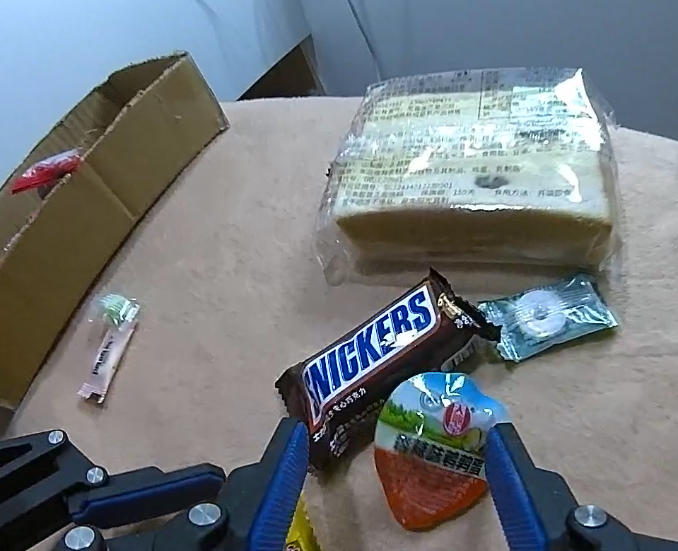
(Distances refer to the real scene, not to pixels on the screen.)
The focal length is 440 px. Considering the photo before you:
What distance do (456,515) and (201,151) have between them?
27.2 centimetres

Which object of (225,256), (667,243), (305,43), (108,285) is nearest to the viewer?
(667,243)

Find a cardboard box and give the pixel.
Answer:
(56, 234)

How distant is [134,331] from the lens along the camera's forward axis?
0.209 metres

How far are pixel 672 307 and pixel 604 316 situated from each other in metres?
0.030

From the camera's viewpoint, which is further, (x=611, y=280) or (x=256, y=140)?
(x=256, y=140)

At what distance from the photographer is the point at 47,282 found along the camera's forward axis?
21.6 centimetres

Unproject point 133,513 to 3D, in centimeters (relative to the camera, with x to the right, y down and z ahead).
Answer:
(-7.5, 8.0, 12.4)

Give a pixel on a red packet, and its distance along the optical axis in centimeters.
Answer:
(46, 170), 21.3 centimeters

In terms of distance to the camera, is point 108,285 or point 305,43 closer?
point 108,285

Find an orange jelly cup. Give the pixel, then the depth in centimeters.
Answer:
(435, 457), 11.3 centimeters

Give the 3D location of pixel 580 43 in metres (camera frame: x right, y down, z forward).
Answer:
(0.315, -0.332, 0.471)

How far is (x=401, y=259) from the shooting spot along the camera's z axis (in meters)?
0.170

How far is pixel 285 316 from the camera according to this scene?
18.0cm

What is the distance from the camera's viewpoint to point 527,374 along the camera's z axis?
13.1 centimetres

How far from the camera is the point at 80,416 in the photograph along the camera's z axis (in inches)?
7.48

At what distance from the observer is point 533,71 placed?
0.165 metres

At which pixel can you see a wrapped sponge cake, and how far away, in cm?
(480,170), 14.9 cm

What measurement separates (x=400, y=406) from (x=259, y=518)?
5.9 centimetres

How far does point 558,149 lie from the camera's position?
0.465ft

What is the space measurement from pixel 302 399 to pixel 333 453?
0.070 ft

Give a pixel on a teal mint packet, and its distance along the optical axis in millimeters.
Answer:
(548, 316), 135 millimeters
